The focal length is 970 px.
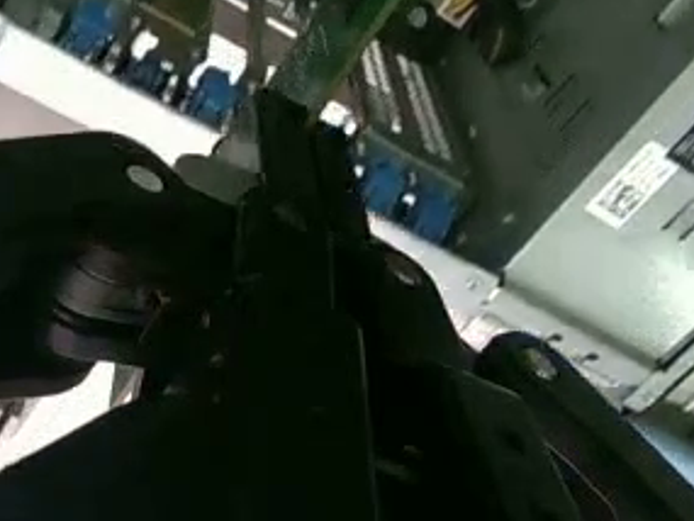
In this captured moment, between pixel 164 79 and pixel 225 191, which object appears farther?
pixel 164 79

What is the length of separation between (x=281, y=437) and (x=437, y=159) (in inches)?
9.80

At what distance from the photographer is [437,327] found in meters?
0.126

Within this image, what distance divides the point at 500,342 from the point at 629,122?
161 millimetres

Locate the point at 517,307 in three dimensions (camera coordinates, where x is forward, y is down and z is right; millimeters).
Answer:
(298, 14, 50)

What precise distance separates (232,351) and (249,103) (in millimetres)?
76

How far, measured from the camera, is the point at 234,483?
0.077 m

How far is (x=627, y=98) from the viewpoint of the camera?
0.920 ft

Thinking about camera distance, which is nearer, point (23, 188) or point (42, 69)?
point (23, 188)

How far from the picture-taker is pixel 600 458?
0.385ft

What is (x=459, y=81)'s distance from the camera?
38.0 cm

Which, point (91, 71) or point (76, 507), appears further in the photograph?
point (91, 71)

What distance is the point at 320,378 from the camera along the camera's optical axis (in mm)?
92

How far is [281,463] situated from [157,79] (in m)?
0.223

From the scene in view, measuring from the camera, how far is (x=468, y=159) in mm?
342

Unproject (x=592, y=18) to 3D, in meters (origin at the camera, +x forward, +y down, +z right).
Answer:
(0.317, -0.078, 0.078)

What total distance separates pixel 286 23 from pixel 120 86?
115 mm

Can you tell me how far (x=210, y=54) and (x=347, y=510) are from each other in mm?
231

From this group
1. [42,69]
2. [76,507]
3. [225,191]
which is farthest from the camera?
[42,69]

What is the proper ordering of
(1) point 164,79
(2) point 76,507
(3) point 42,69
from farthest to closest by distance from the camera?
(1) point 164,79
(3) point 42,69
(2) point 76,507

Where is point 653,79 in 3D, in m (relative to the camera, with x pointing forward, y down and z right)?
(0.273, -0.050, 0.083)

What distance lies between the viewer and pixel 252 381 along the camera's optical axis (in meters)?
0.087

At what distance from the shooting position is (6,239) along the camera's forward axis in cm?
9.4
